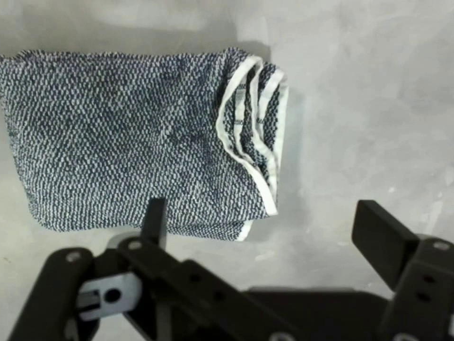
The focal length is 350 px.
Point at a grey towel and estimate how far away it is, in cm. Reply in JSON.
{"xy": [137, 128], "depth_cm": 25.8}
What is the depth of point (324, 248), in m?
0.40
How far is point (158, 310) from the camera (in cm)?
9.8
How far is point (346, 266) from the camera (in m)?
0.41
